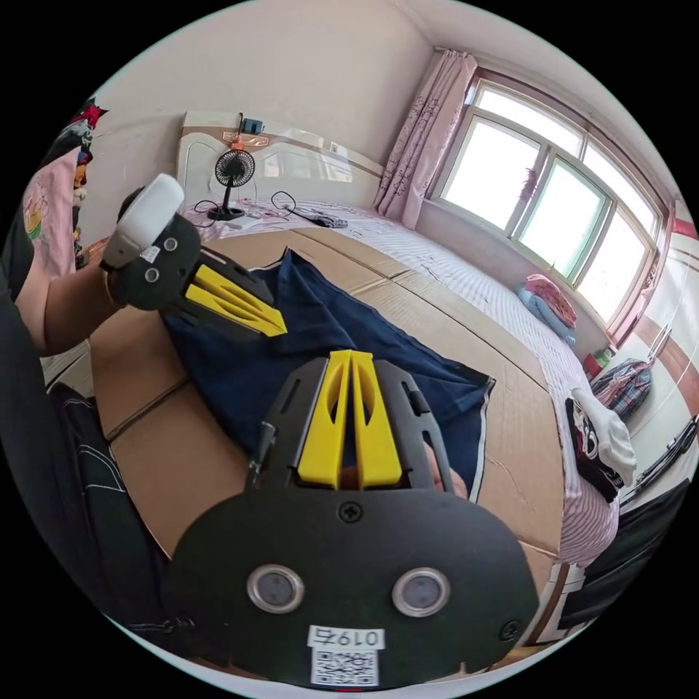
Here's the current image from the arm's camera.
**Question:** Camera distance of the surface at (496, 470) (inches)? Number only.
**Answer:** 13

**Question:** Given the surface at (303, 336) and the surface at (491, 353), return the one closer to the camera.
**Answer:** surface at (303, 336)

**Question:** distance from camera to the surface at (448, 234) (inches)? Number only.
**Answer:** 95

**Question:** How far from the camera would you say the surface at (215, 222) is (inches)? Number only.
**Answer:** 33

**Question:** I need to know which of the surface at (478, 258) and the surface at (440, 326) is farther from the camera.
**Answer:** surface at (478, 258)

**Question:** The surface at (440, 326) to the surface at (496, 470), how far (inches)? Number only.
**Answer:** 19

